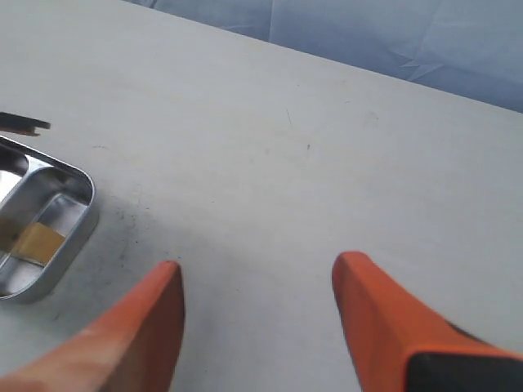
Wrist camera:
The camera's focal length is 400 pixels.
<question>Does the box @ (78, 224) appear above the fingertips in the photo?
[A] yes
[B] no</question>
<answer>[A]</answer>
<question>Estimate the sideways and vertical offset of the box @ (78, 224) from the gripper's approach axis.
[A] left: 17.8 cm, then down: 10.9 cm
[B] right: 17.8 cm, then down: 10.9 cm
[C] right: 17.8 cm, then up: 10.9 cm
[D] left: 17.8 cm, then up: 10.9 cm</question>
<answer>[A]</answer>
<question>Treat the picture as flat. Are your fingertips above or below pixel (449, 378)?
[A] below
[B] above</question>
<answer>[B]</answer>
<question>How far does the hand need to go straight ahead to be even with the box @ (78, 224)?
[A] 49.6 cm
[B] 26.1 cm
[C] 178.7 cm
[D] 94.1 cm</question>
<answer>[B]</answer>
